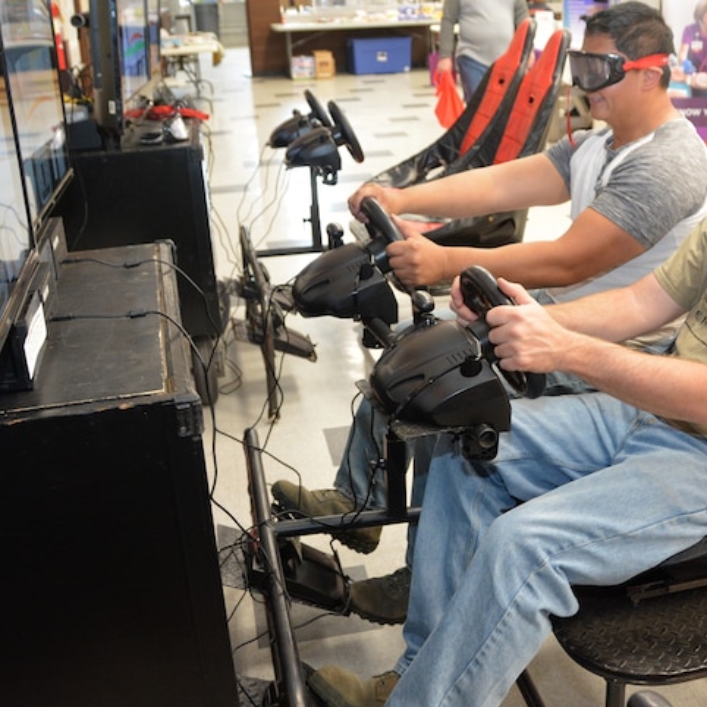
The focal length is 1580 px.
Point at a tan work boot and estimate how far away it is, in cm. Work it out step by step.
Position in the image: (326, 506)
Endpoints: (275, 483), (379, 543)
Apparent span = √((379 - 275)² + (543 - 483)²) = 120 px
True span ≈ 25.1 cm
Distance = focal length · true span / apparent span = 1580 · 25.1 / 120 = 330.5 cm
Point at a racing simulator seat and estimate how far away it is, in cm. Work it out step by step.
Position in the image: (493, 150)
Endpoints: (431, 238), (566, 33)
Apparent span = √((566 - 431)² + (238 - 33)²) = 245 px
True span ≈ 71.6 cm
Distance = focal length · true span / apparent span = 1580 · 71.6 / 245 = 461.7 cm
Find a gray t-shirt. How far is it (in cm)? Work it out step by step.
Position in the image: (641, 192)
Endpoints: (549, 291), (698, 134)
Apparent span = √((698 - 549)² + (291 - 134)²) = 216 px
True span ≈ 45.1 cm
Distance = focal length · true span / apparent span = 1580 · 45.1 / 216 = 329.9 cm
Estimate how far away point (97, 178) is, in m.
4.17
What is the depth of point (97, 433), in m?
2.45
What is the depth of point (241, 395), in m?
4.44
